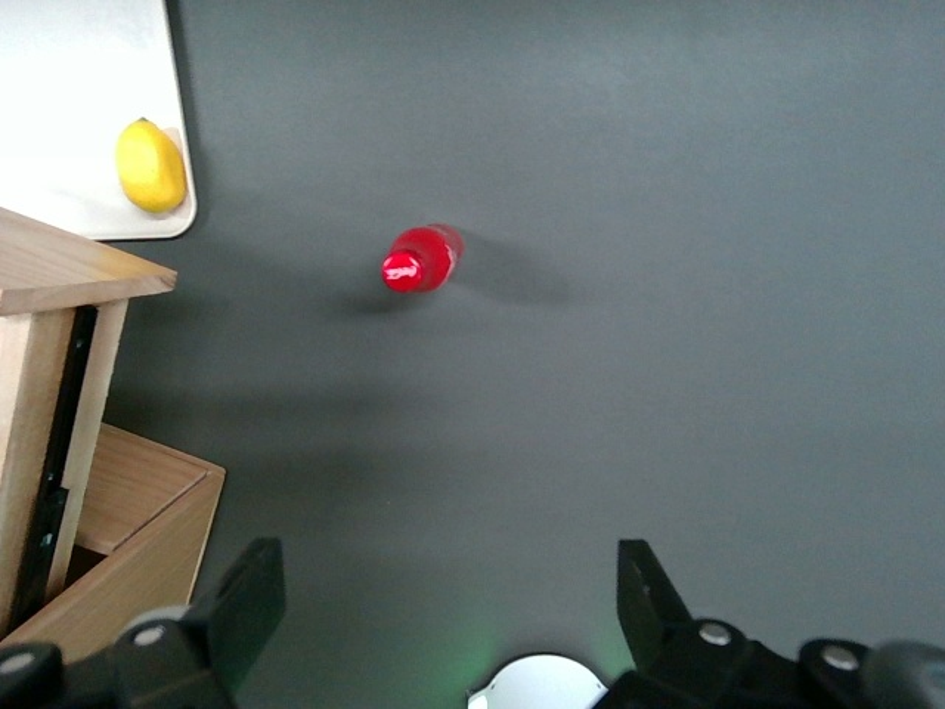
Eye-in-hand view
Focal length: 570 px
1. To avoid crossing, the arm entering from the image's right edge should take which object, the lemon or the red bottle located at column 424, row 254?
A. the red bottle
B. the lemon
A
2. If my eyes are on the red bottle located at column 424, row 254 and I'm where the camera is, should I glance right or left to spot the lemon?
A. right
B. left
B
